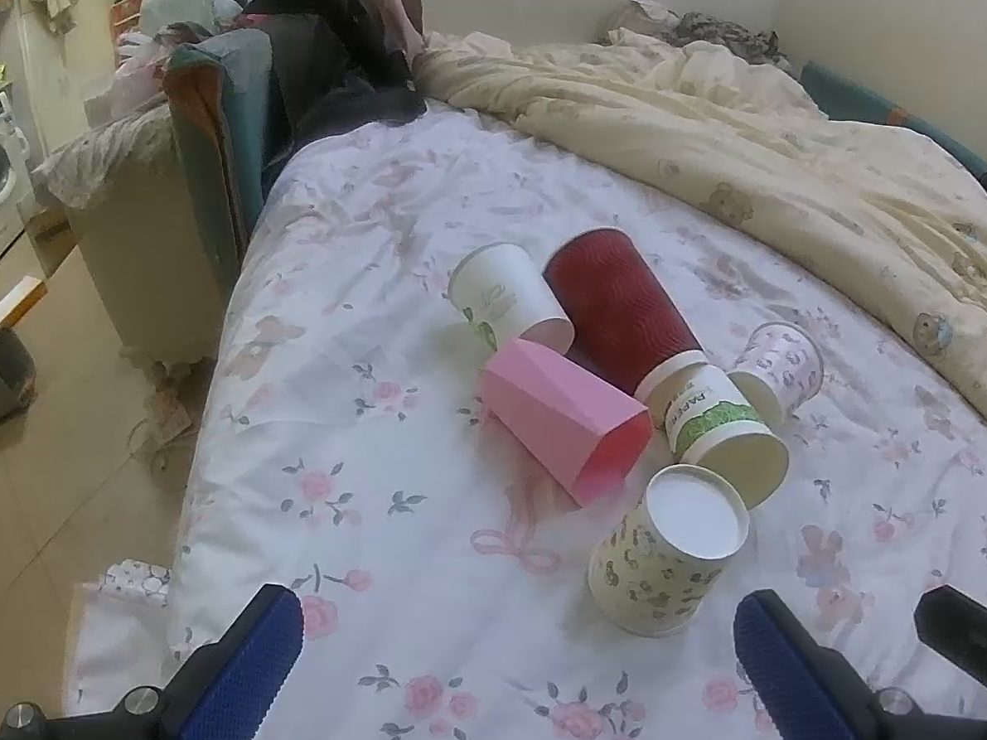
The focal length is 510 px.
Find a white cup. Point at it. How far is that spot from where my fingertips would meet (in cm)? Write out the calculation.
Where the fingertips would meet: pixel (515, 579), depth ~ 13.1 cm
White cup: pixel (506, 300), depth ~ 33.0 cm
Forward = object depth - fingertip depth = 33.0 - 13.1 = 19.9 cm
Right of the fingertips ~ -0.6 cm
Down from the fingertips ~ -13.1 cm
Total distance = sqrt(forward**2 + right**2 + down**2) = sqrt(19.9**2 + (-0.6)**2 + (-13.1)**2) = 23.8 cm
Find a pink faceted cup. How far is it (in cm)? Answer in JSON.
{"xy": [564, 420], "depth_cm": 27.0}
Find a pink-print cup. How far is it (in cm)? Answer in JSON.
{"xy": [784, 366], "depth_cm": 31.7}
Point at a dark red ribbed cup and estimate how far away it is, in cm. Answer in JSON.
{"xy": [618, 304], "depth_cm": 33.8}
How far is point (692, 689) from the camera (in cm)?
23.0
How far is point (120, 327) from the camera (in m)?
0.760
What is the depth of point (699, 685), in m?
0.232
